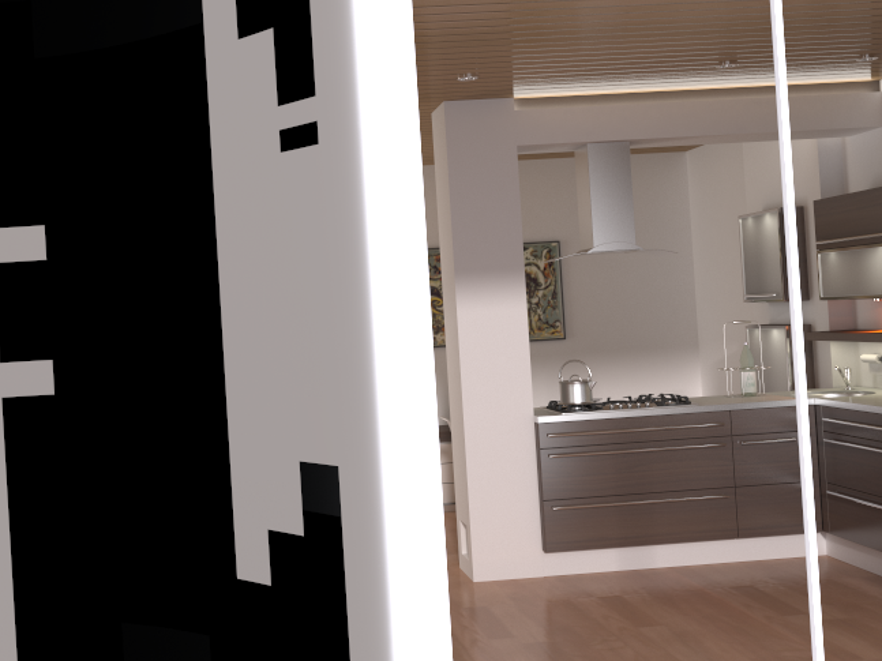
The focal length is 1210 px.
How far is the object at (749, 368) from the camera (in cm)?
719.8
